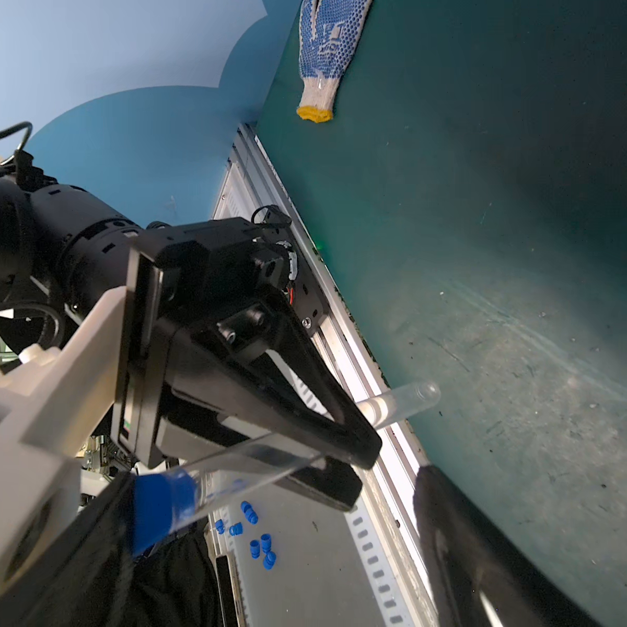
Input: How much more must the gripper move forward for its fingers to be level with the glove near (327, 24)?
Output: 410 millimetres
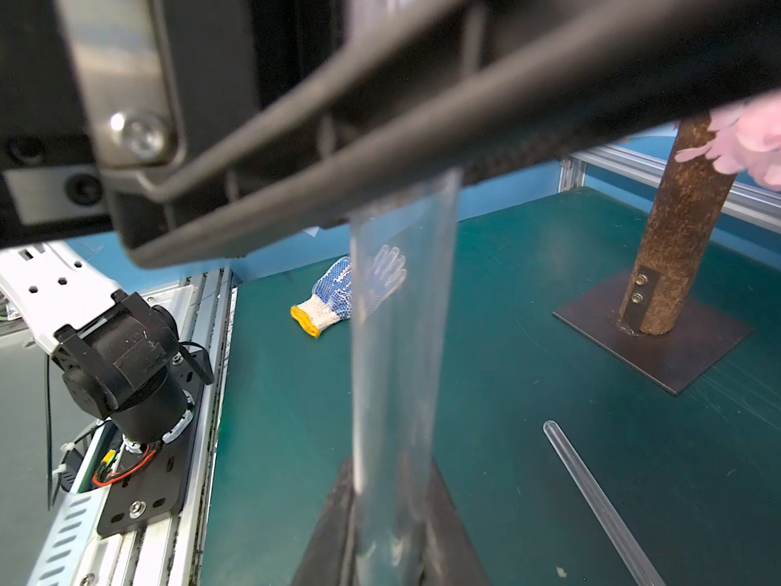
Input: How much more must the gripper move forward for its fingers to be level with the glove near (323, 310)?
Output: 383 millimetres
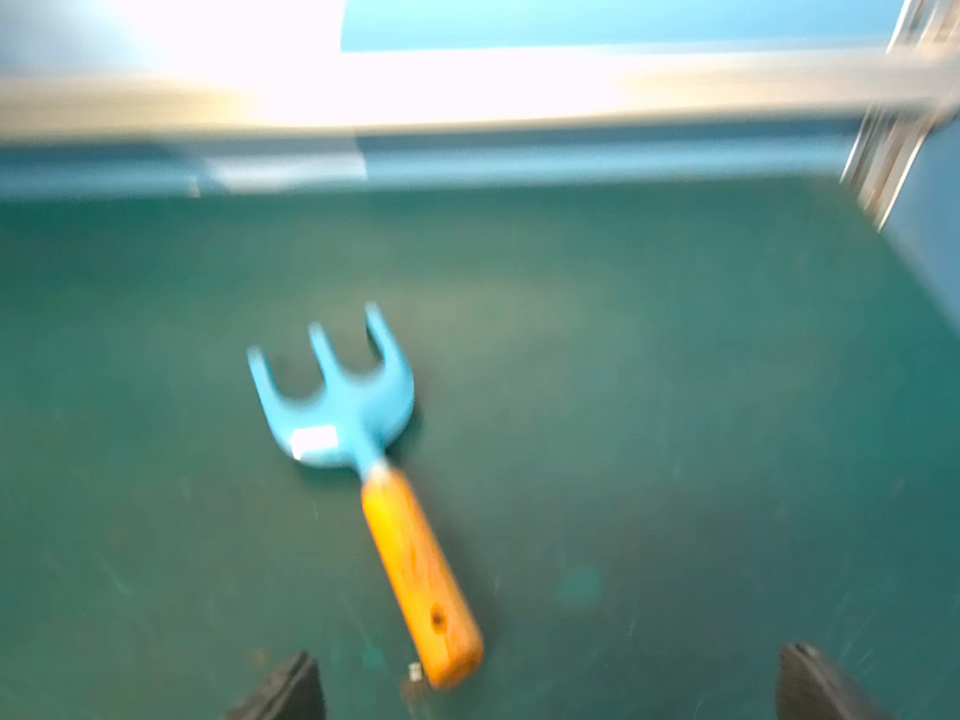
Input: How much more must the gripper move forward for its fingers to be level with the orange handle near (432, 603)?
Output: 96 millimetres
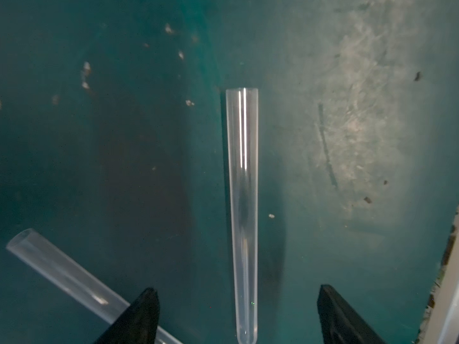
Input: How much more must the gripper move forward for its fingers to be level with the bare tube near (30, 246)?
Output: 46 millimetres
